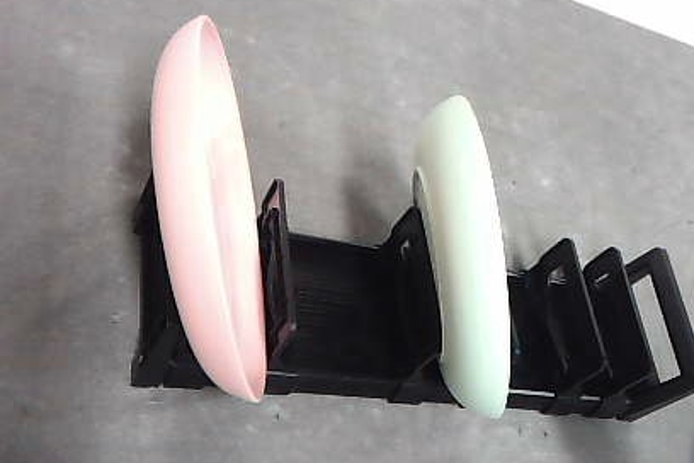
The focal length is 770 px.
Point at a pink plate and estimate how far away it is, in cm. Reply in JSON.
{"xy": [198, 142], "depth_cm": 32.3}
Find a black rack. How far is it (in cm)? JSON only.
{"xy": [352, 329], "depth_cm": 52.9}
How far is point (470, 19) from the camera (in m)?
0.776
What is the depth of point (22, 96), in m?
0.503
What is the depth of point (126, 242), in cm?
49.0
